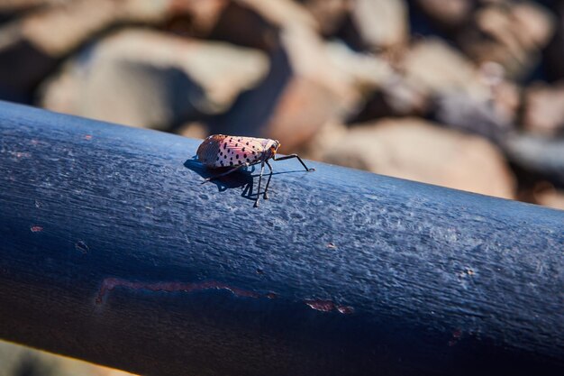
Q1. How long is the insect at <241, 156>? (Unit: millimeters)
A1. 36 millimeters

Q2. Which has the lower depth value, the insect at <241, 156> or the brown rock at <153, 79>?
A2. The insect

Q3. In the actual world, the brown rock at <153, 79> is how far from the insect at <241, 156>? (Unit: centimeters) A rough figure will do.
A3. 63 centimeters

